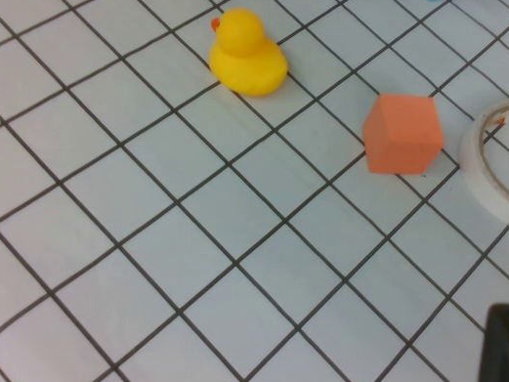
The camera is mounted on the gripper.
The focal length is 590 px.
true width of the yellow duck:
0.042 m
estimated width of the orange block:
0.052 m
